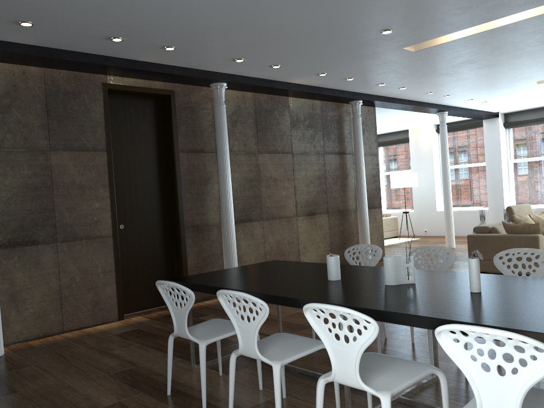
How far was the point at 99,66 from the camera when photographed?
5551 millimetres

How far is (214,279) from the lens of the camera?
390 centimetres

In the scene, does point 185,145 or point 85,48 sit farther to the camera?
point 185,145

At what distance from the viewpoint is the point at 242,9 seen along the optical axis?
14.6 ft

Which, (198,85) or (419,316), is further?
(198,85)

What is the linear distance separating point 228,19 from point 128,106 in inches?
90.1

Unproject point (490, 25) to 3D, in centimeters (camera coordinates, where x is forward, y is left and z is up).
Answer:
(552, -238, 194)

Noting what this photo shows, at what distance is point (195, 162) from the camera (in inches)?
266

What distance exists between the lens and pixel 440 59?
263 inches

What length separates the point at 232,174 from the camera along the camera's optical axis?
7.19 m

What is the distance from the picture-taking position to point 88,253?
5.75 meters

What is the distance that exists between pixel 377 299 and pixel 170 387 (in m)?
1.79

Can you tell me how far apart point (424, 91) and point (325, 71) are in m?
2.71

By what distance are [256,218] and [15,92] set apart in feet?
11.7

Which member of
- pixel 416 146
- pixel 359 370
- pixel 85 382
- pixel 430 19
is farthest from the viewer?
pixel 416 146

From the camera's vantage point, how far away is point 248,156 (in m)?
7.39

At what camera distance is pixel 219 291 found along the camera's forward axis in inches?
113

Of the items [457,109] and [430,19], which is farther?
[457,109]

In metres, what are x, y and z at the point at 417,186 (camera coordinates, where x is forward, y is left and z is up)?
(13.01, -3.74, 0.45)

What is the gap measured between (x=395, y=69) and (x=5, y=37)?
4822mm

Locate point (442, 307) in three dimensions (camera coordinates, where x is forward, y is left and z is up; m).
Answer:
(2.49, -0.84, -0.51)

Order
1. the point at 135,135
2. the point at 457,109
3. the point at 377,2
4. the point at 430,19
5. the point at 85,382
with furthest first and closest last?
1. the point at 457,109
2. the point at 135,135
3. the point at 430,19
4. the point at 377,2
5. the point at 85,382

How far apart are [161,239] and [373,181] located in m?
4.44
